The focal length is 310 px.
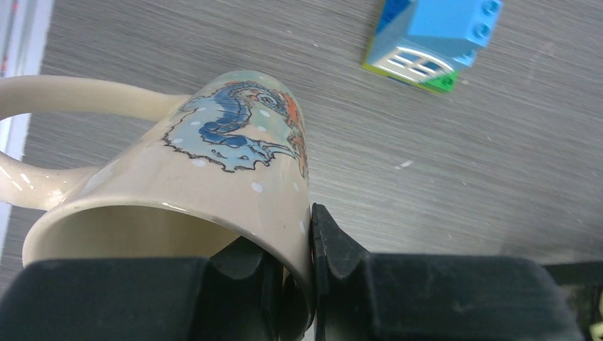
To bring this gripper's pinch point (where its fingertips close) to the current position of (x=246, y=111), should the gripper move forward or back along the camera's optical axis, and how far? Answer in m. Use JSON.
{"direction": "back", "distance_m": 0.019}

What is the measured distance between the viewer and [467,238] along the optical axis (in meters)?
0.393

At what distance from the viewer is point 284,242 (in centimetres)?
8.9

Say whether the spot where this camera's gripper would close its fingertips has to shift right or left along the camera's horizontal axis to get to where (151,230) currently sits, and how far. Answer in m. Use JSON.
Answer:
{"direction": "left", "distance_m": 0.066}

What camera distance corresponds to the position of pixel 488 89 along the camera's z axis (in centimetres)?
37.0

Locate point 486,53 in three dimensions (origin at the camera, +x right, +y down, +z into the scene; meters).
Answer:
(0.221, -0.142, 0.363)

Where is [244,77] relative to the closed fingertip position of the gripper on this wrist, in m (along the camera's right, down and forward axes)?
(-0.029, -0.070, 0.019)

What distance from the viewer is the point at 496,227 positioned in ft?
1.294

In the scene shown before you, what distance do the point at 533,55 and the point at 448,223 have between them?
228 millimetres

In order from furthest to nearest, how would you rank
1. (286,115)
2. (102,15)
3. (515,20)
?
(515,20)
(102,15)
(286,115)

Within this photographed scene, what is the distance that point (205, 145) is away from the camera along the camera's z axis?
0.334 feet

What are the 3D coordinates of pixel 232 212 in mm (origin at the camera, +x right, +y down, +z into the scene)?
(-19, 11, 84)

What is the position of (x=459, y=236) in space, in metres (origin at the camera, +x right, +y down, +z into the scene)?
(0.203, 0.082, 0.392)

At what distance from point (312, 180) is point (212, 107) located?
25.0cm

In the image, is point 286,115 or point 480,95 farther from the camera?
point 480,95

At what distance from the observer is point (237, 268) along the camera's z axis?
71 mm

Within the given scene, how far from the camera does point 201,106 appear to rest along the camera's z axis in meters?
0.127

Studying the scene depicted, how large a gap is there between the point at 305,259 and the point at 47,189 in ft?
0.296

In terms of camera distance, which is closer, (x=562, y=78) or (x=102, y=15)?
(x=102, y=15)

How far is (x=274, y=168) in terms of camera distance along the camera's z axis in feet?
0.353

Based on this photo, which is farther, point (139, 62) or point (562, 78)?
point (562, 78)

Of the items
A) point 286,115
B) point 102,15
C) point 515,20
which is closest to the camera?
point 286,115

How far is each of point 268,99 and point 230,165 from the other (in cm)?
6.4

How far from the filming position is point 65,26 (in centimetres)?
32.9

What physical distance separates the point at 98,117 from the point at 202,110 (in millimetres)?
292

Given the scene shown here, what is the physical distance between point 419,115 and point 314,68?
13.7 cm

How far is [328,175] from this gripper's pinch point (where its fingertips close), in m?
0.224
